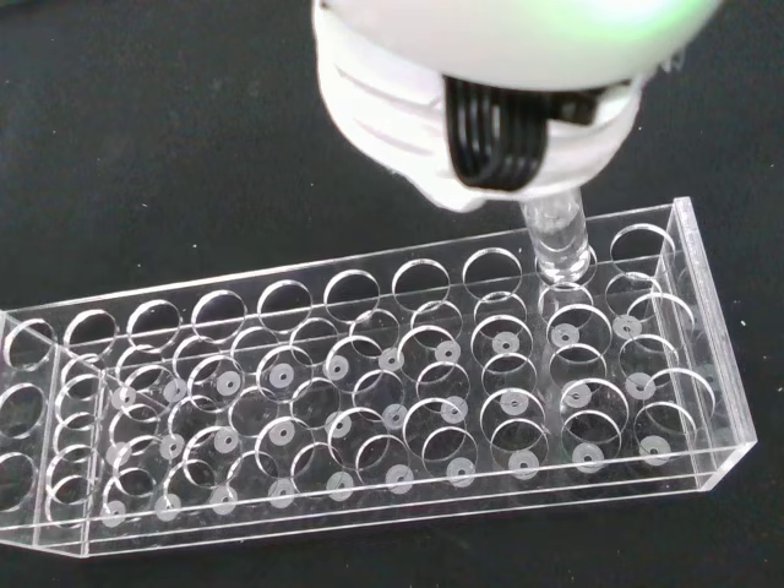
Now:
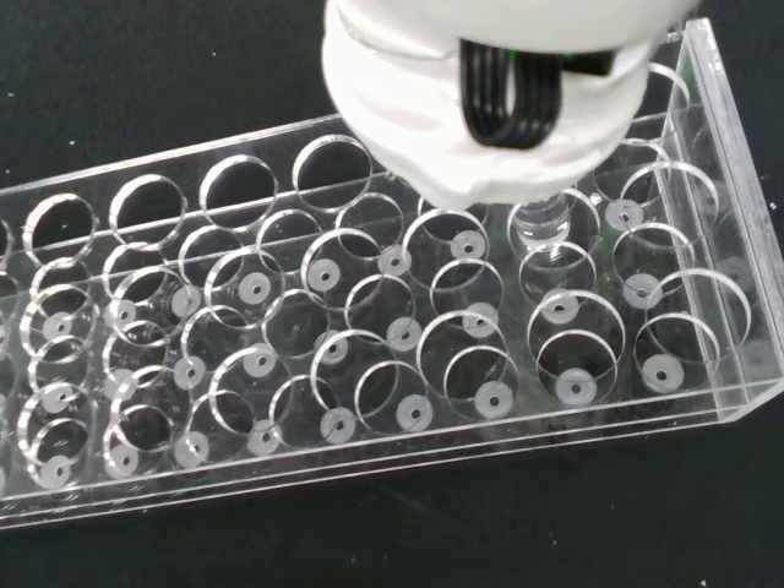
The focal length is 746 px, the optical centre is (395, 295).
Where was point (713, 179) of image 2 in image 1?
[691, 305]
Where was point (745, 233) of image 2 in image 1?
[711, 344]
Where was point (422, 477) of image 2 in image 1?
[466, 522]
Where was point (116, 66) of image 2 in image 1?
[233, 189]
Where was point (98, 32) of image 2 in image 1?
[219, 161]
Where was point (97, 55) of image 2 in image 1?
[217, 179]
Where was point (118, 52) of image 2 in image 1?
[234, 178]
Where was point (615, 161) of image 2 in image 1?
[621, 285]
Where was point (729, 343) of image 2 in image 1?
[703, 424]
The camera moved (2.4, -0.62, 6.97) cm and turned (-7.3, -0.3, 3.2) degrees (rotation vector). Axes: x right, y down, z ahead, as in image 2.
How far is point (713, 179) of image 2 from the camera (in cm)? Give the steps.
Same point in image 1: (691, 305)
Lens distortion: small
With the camera's turn undone = (691, 305) rotated by (7.3, 0.3, -3.2) degrees = (695, 193)
Shift in x = 695 − 713 = -18 px
Pixels from centre = 695 − 395 = 300 px
Depth = (focal length × move right − pixels from centre × move ahead) / shift = (746 × 2.4 − 300 × 6.97) / (-18) = (1790.4 − 2091) / (-18) = -300.6 / (-18) = 16.7 cm
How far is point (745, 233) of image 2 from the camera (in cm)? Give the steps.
Same point in image 1: (711, 344)
Lens distortion: small
With the camera's turn undone = (711, 344) rotated by (7.3, 0.3, -3.2) degrees = (716, 231)
Shift in x = 716 − 745 = -29 px
Pixels from centre = 716 − 395 = 321 px
Depth = (focal length × move right − pixels from centre × move ahead) / shift = (746 × 2.4 − 321 × 6.97) / (-29) = (1790.4 − 2237.37) / (-29) = -446.97 / (-29) = 15.4 cm
